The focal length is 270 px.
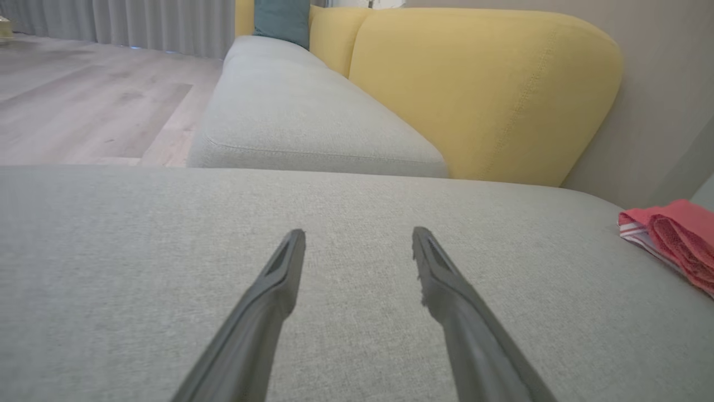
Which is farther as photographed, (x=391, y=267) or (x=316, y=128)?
(x=316, y=128)

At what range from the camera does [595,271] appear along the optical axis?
28.2 centimetres

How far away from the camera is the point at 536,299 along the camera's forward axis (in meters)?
0.23

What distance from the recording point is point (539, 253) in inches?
11.29

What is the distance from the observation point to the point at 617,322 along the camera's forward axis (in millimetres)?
226

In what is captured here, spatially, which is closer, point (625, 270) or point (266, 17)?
point (625, 270)

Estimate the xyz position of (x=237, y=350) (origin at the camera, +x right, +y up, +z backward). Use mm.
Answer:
(-27, -31, -60)

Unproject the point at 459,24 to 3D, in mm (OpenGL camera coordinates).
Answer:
(278, 512, -721)

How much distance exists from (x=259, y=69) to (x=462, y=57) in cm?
65.9

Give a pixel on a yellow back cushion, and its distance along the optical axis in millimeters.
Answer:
(479, 84), 629 millimeters

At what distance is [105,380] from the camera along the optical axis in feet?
0.41

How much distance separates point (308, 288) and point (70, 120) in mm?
1595

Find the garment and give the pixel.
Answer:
(675,237)

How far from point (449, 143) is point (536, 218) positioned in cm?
41.0

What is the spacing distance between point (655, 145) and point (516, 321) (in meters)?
0.69

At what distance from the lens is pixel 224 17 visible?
9.223 ft

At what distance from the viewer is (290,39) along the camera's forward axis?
2.26 meters

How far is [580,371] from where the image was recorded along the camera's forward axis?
181 mm

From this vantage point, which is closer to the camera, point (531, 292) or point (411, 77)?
point (531, 292)
